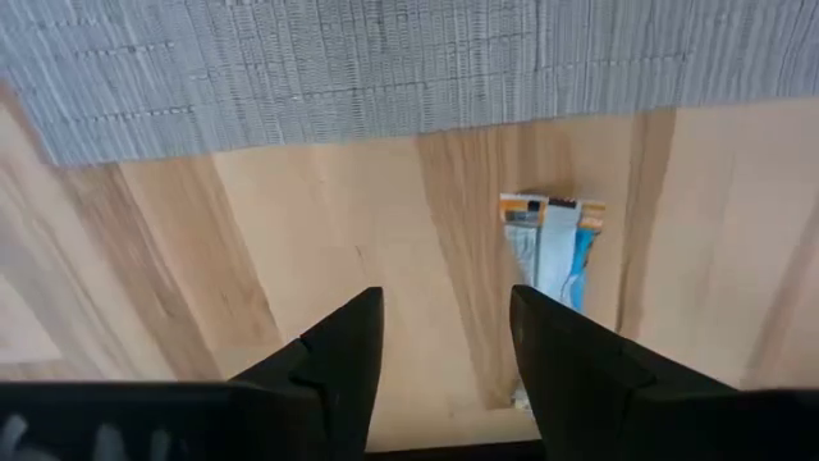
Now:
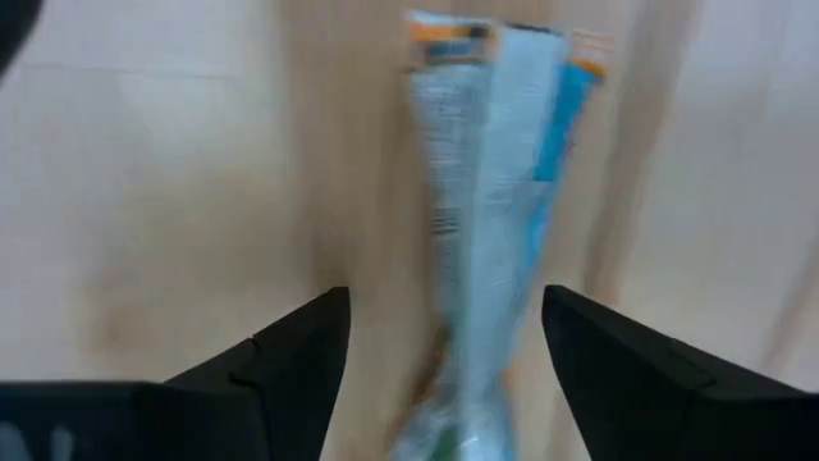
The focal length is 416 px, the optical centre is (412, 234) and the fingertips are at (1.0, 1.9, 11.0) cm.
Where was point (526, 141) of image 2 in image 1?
[563, 260]
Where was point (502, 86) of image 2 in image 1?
[546, 233]
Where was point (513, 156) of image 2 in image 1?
[556, 267]
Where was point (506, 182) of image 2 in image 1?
[554, 278]
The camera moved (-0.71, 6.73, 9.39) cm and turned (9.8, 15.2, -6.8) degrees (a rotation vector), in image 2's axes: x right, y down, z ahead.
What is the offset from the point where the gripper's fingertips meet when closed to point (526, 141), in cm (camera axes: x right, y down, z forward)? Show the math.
Match in image 1: (563, 260)
Lens distortion: small
Without the rotation = (563, 260) rotated by (-9.8, -15.2, 6.8) degrees = (441, 341)
Parallax in y = 341 - 141 = 200 px
Pixels from centre = 341 - 234 = 107 px
Depth = (focal length · move down - pixels from centre · move ahead) / parallax = (416 · 6.73 - 107 · 9.39) / 200 = (2799.68 - 1004.73) / 200 = 1794.95 / 200 = 9.0 cm
Right of the camera = (x - centre x) · depth / focal length = (526 - 412) · 9.0 / 416 = 2.5 cm
Down from the camera = (y - centre y) · depth / focal length = (141 - 234) · 9.0 / 416 = -2.0 cm
From the fingertips = (right, down, depth) - fingertips = (2.5, -2.0, 9.0) - (1.0, 1.9, 11.0) = (1.5, -3.9, -2.0) cm
If I closed now, would that point be between the fingertips? no
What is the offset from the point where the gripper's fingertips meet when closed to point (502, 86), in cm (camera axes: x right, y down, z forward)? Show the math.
Match in image 1: (546, 233)
Lens distortion: small
Without the rotation = (546, 233) rotated by (-9.8, -15.2, 6.8) degrees = (428, 312)
Parallax in y = 312 - 86 = 226 px
Pixels from centre = 312 - 234 = 78 px
Depth = (focal length · move down - pixels from centre · move ahead) / parallax = (416 · 6.73 - 78 · 9.39) / 226 = (2799.68 - 732.42) / 226 = 2067.26 / 226 = 9.1 cm
Right of the camera = (x - centre x) · depth / focal length = (502 - 412) · 9.1 / 416 = 2.0 cm
Down from the camera = (y - centre y) · depth / focal length = (86 - 234) · 9.1 / 416 = -3.2 cm
From the fingertips = (right, down, depth) - fingertips = (2.0, -3.2, 9.1) - (1.0, 1.9, 11.0) = (1.0, -5.1, -1.9) cm
If I closed now, would that point be between the fingertips? no
